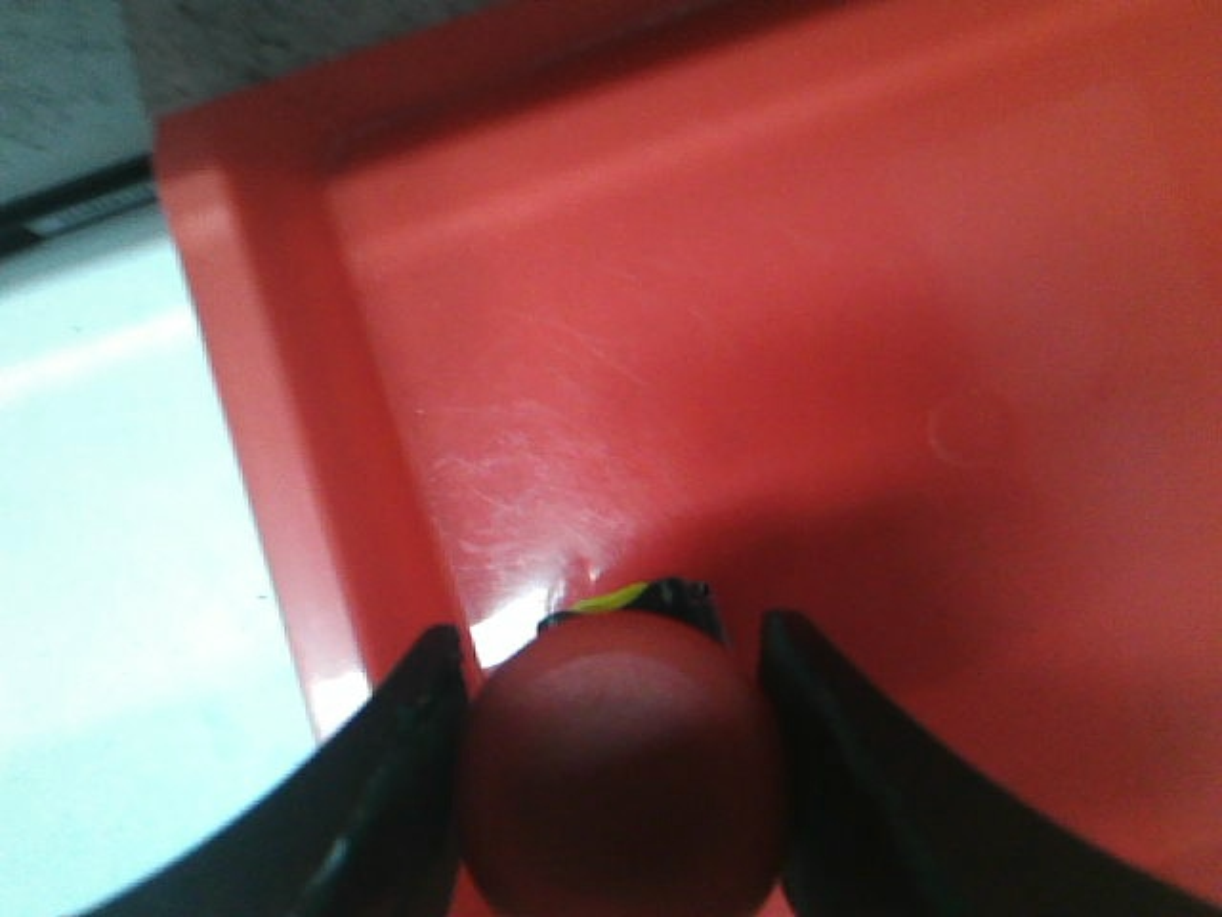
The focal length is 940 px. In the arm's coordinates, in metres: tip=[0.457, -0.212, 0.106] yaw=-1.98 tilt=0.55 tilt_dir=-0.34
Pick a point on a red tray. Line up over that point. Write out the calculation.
Red tray: at (808, 306)
Where the gripper would land: (629, 694)
Error right in the image ≈ 0.038 m
Error up in the image ≈ 0.075 m
Image right, in the arm's axes = (cos(yaw), sin(yaw)) = (cos(-1.98), sin(-1.98)) = (-0.398, -0.917)
Image up, in the arm's axes = (-sin(yaw), cos(yaw)) = (0.917, -0.398)
Move = error right × image right + error up × image up = 0.038 × (-0.398, -0.917) + 0.075 × (0.917, -0.398) = (0.054, -0.065) m
Goal = tip + move = (0.457, -0.212) + (0.054, -0.065) = (0.511, -0.277) m
Length of the move = √(0.054² + (-0.065)²) = 0.085 m
Lined up to begin with (within 0.02 m)? 0.085 ≥ 0.02, so no
